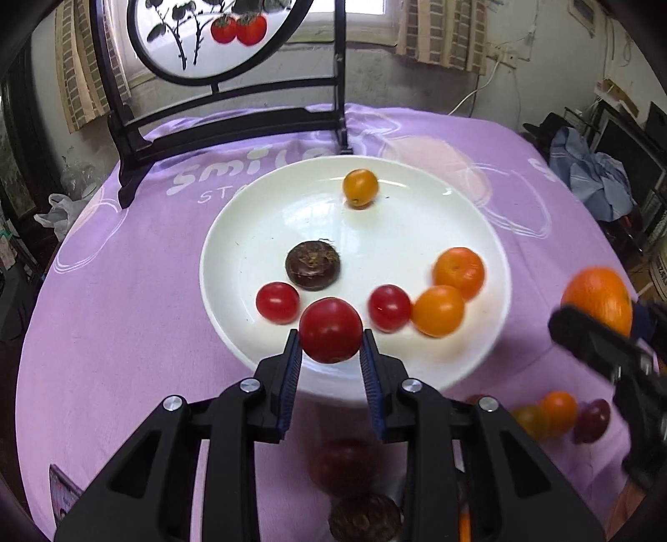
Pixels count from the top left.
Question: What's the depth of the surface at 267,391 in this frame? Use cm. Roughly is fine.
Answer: ~8 centimeters

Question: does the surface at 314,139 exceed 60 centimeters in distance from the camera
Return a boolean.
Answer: False

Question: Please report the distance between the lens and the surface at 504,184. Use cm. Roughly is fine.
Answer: ~29 centimeters

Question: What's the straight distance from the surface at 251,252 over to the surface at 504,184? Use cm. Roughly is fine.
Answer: ~35 centimeters

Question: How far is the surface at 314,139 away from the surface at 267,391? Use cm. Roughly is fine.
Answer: ~37 centimeters

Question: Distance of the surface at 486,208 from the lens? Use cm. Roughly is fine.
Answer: ~26 centimeters

